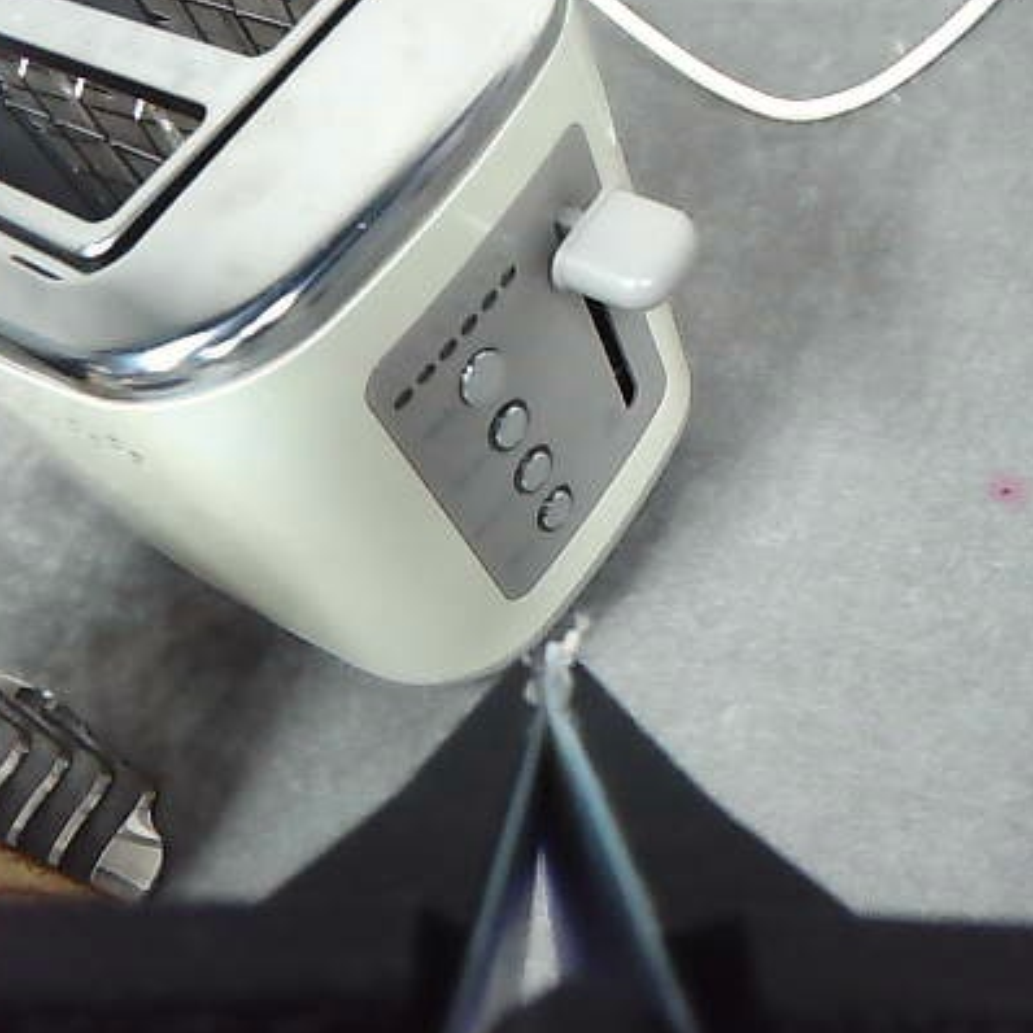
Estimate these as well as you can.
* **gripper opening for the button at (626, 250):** 2.9 centimetres
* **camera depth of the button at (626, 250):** 26.2 centimetres
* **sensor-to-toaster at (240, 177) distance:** 24.0 centimetres
